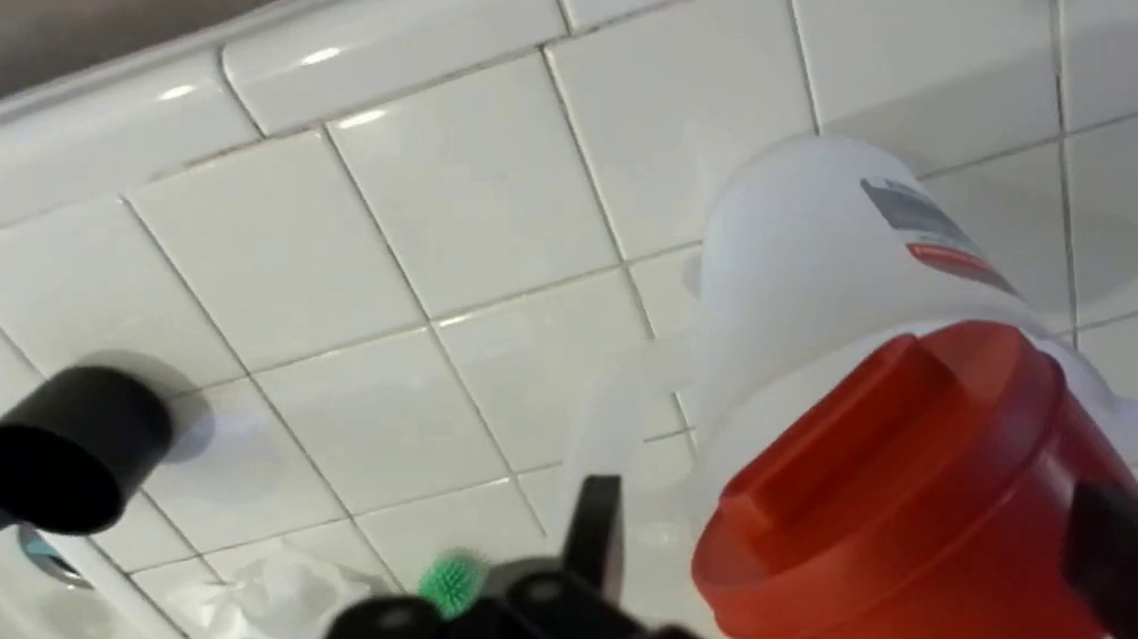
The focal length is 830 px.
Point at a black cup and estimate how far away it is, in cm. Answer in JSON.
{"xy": [66, 456], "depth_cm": 46.4}
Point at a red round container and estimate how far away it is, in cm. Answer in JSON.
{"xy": [875, 566], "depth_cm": 19.5}
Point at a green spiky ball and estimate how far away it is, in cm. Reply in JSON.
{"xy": [450, 583], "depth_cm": 53.3}
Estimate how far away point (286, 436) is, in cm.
49.7
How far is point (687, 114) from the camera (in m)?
0.395
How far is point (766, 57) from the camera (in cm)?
38.1
